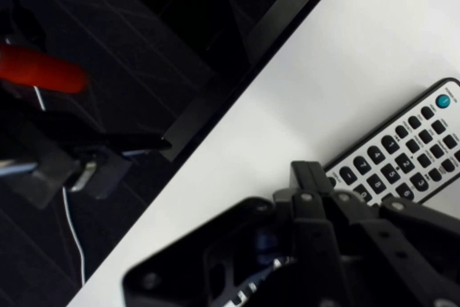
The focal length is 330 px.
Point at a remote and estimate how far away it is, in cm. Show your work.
Location: (440, 136)
Edge pixels: (388, 119), (439, 190)
Size in pixels = √((439 − 388)² + (190 − 119)²) = 87 px
Actual size ≈ 5.3 cm
Depth = focal length × actual size ÷ size in pixels = 330 × 5.3 ÷ 87 = 20.1 cm
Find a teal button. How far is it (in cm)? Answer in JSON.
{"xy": [444, 100], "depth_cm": 19.7}
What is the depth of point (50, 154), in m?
0.113
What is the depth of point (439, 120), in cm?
19.8
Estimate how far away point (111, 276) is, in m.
0.223
